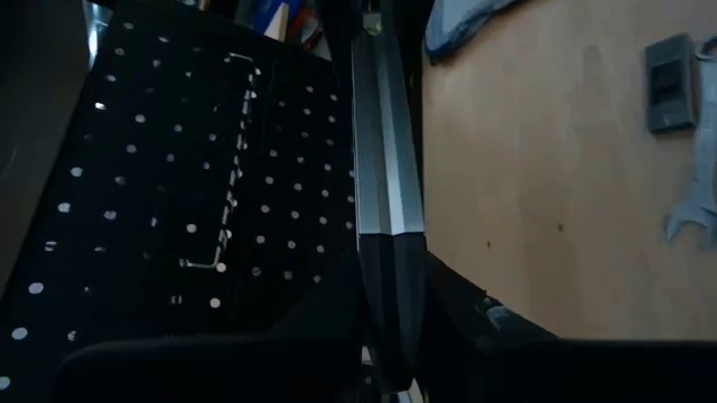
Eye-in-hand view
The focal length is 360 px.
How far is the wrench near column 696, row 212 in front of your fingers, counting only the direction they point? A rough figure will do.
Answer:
11 centimetres.
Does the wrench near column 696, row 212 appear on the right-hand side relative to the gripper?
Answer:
Yes.
